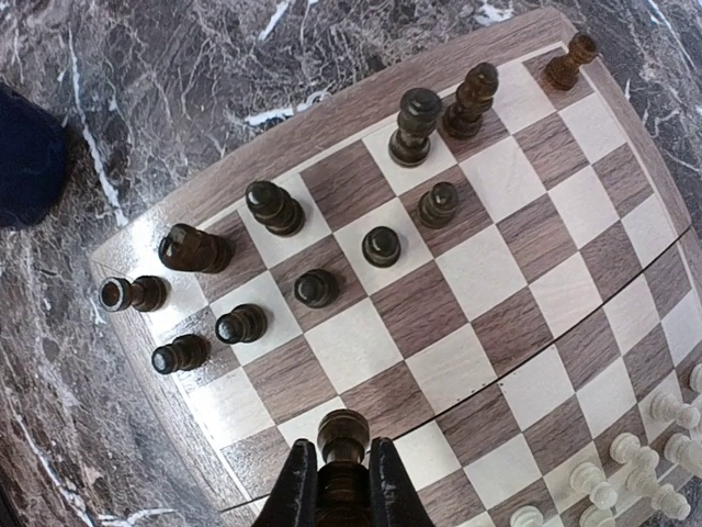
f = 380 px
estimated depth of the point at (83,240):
0.188 meters
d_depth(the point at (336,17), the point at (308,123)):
0.029 meters
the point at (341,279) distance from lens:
0.152 meters
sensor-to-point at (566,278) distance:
0.145 meters
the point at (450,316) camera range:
0.148 meters
